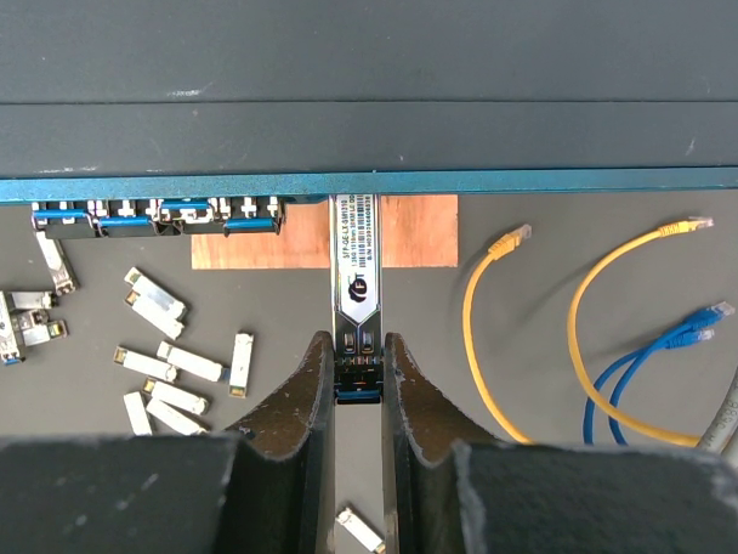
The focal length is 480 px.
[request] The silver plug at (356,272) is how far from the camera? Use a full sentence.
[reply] Measured from the camera, the silver plug at (356,272) is 13.1 cm away.
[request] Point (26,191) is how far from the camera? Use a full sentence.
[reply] Measured from the camera, point (26,191) is 10.4 cm away.
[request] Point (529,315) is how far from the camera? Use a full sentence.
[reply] Measured from the camera, point (529,315) is 41.6 cm away.
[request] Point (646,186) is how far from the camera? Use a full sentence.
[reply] Measured from the camera, point (646,186) is 11.5 cm away.
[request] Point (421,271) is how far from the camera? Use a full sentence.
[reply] Measured from the camera, point (421,271) is 40.9 cm away.
